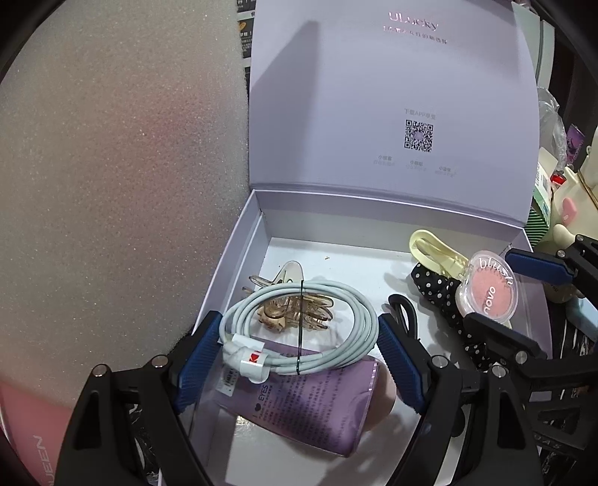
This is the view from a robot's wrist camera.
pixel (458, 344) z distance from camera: 13.1 cm.
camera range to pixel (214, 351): 9.2 cm.
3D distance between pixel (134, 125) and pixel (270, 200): 10.7 cm.
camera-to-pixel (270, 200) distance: 16.1 cm.
